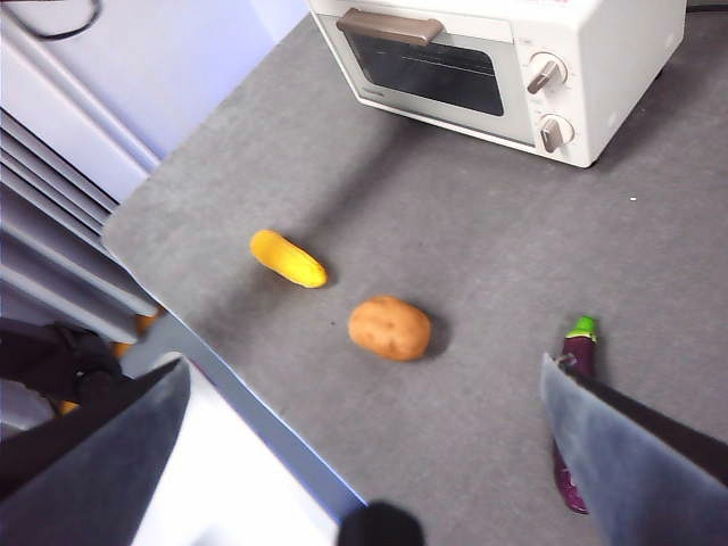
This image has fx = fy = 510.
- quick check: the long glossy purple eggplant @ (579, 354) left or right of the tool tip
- right
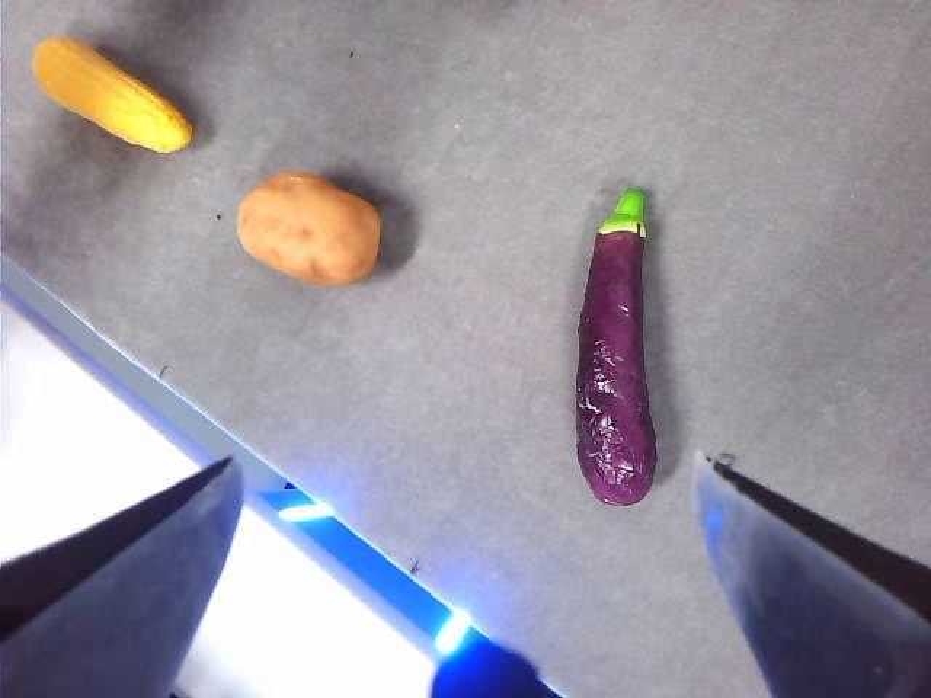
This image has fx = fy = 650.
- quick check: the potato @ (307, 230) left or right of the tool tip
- left
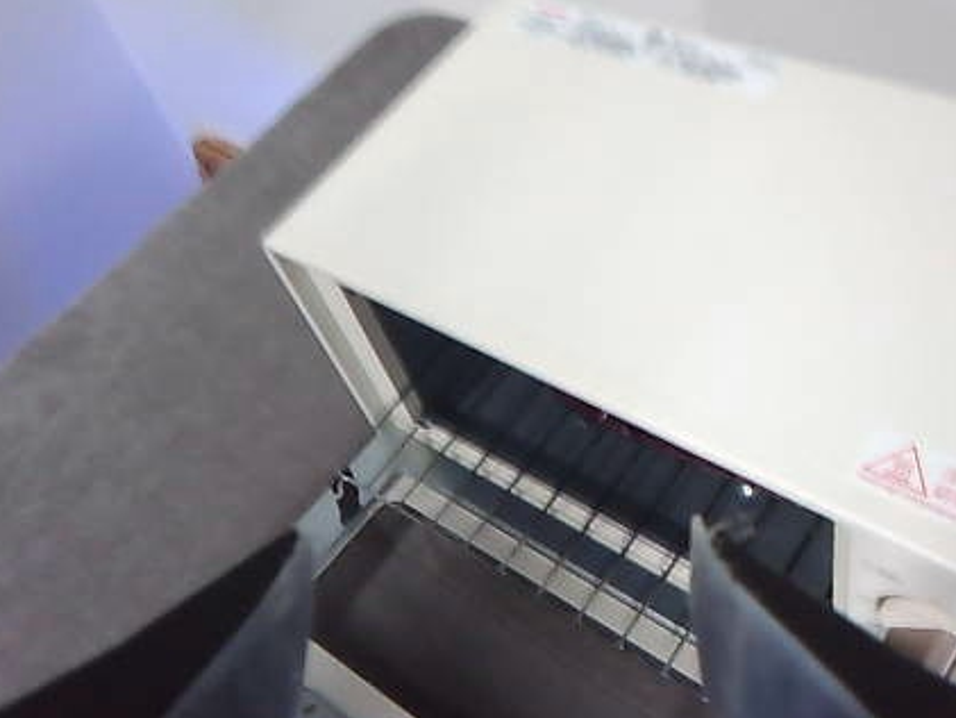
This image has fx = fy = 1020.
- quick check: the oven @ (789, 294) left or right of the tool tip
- right
